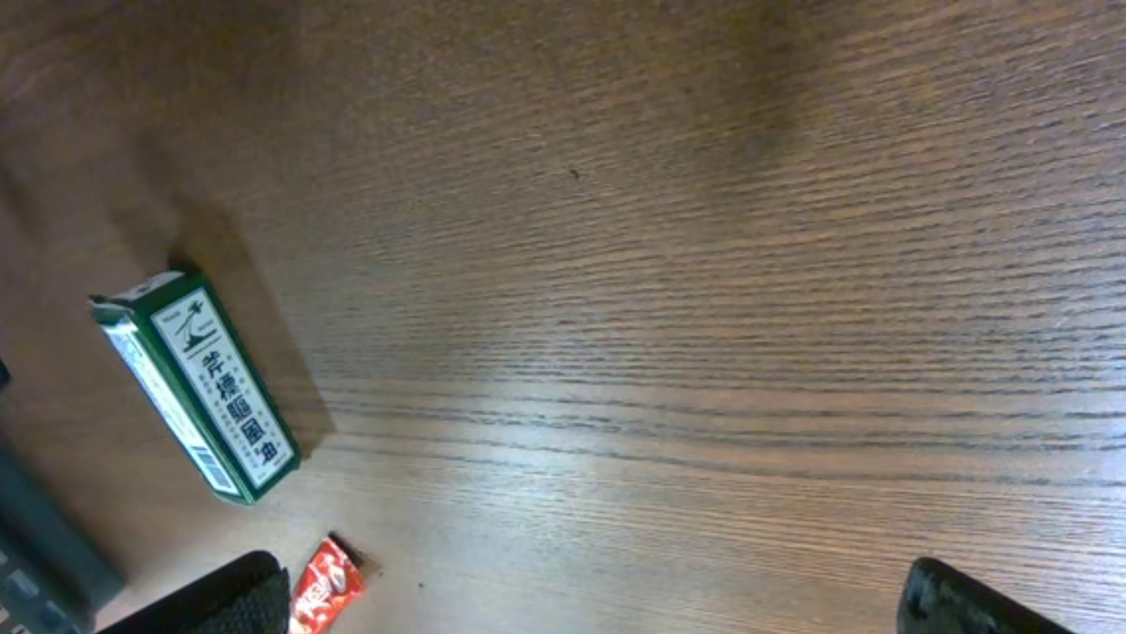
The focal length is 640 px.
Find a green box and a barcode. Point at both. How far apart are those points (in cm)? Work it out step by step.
Green box: at (164, 322), depth ≈ 23.6 cm
Barcode: at (208, 461), depth ≈ 26.6 cm
Offset in the image plane ≈ 5.6 cm
Depth offset = 26.6 − 23.6 = 3.0 cm
Straight-line distance = √(offset in the image plane² + depth offset²) = √(5.6² + 3.0²) = 6.4 cm
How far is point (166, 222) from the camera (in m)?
0.239
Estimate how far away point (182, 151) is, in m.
0.212
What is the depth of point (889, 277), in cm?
13.4
